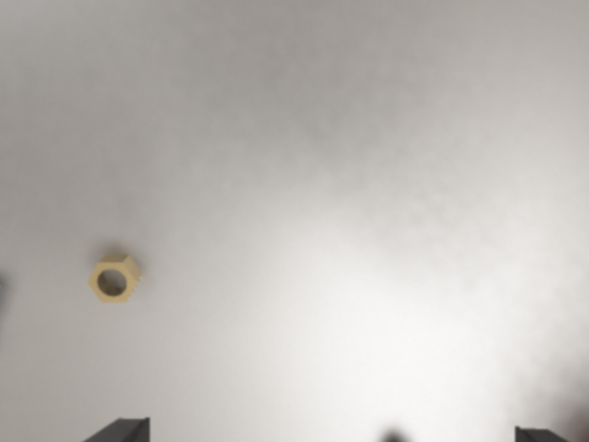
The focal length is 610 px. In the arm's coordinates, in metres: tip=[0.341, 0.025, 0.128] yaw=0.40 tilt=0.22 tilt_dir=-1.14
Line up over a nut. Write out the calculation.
Nut: at (108, 289)
Going straight down, the gripper lands at: (326, 350)
Offset right in the image: about -0.067 m
Offset up in the image: about 0.022 m
Image right, in the arm's axes = (cos(yaw), sin(yaw)) = (cos(0.40), sin(0.40)) = (0.921, 0.389)
Image up, in the arm's axes = (-sin(yaw), cos(yaw)) = (-0.389, 0.921)
Move = offset right * image right + offset up * image up = -0.067 * (0.921, 0.389) + 0.022 * (-0.389, 0.921) = (-0.070, -0.006) m
New position = tip + move = (0.341, 0.025) + (-0.070, -0.006) = (0.271, 0.019) m
Length of the move = sqrt((-0.070)^2 + (-0.006)^2) = 0.070 m
Already lined up (within 0.02 m)? 0.070 >= 0.02, so no
